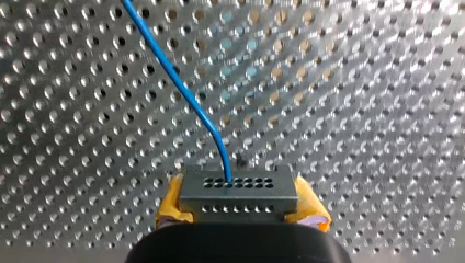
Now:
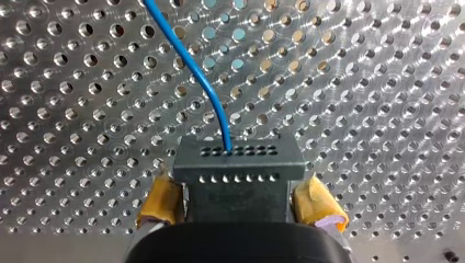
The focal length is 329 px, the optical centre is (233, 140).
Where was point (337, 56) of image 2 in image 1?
[336, 90]
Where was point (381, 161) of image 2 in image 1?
[378, 182]
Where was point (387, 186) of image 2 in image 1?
[385, 205]
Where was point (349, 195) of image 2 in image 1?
[351, 214]
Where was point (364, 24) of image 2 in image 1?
[359, 64]
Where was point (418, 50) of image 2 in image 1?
[407, 85]
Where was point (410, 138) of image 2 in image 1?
[404, 161]
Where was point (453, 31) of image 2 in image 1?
[437, 68]
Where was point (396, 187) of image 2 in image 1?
[394, 206]
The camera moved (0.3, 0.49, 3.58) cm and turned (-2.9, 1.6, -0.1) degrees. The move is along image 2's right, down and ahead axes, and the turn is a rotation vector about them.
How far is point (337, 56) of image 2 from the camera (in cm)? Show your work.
Same point in image 1: (336, 90)
Lens distortion: small
Corrected for the turn = (336, 90) rotated by (2.9, -1.6, 0.1) degrees = (327, 73)
Shift in y = 73 - 56 = 17 px
Pixels from centre = 73 - 140 = -67 px
Depth = (focal length · move down - pixels from centre · move ahead) / shift = (329 · 0.49 - (-67) · 3.58) / 17 = (161.21 - (-239.86)) / 17 = 401.07 / 17 = 23.6 cm
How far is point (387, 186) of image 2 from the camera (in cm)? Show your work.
Same point in image 1: (385, 205)
Lens distortion: small
Corrected for the turn = (385, 205) rotated by (2.9, -1.6, 0.1) degrees = (373, 187)
Shift in x = 373 - 387 = -14 px
Pixels from centre = 373 - 233 = 140 px
Depth = (focal length · move right - pixels from centre · move ahead) / shift = (329 · 0.3 - 140 · 3.58) / (-14) = (98.7 - 501.2) / (-14) = -402.5 / (-14) = 28.8 cm
